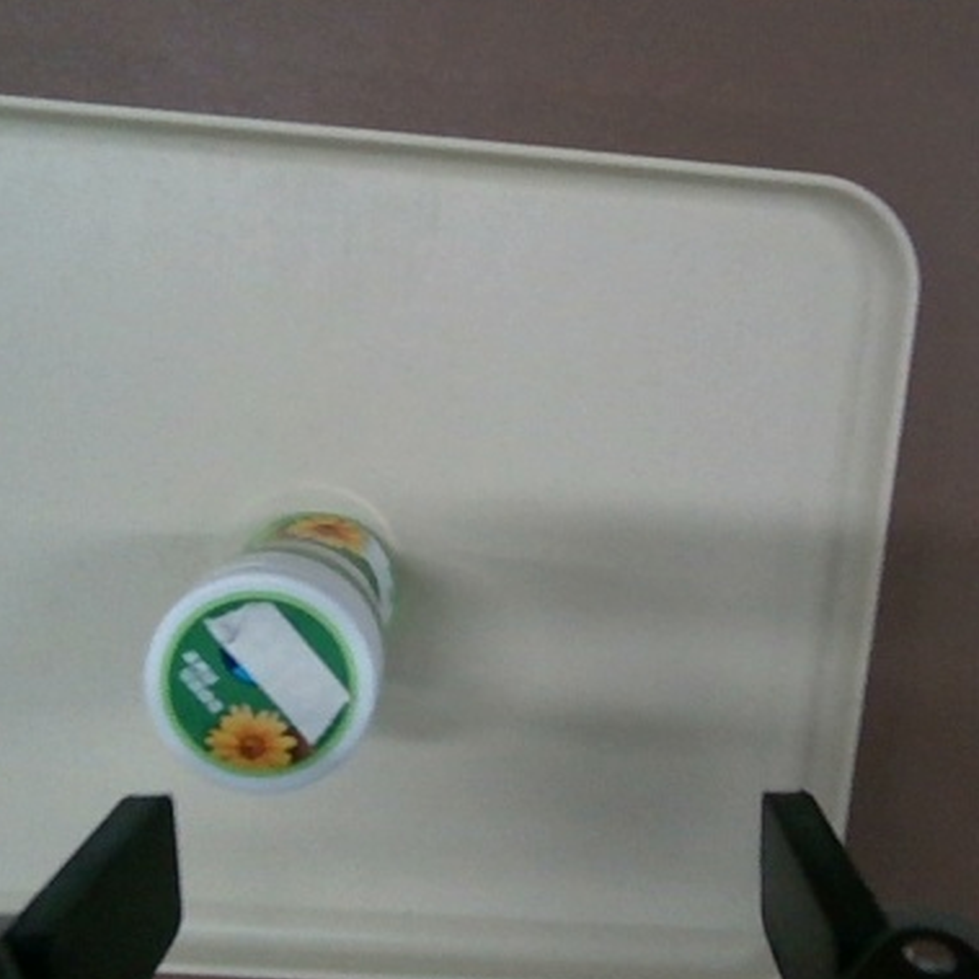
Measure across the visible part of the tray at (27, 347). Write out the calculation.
True span ≈ 27.3 cm
Edges: (269, 974), (309, 130)
Apparent span = √((309 − 269)² + (974 − 130)²) = 845 px
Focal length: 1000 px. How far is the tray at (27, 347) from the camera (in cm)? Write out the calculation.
Depth = focal length × true span / apparent span = 1000 × 27.3 / 845 = 32.3 cm
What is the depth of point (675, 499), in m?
0.32
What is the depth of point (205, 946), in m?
0.33
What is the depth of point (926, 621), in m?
0.33
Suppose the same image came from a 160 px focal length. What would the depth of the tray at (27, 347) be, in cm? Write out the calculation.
Depth = focal length × true span / apparent span = 160 × 27.3 / 845 = 5.2 cm
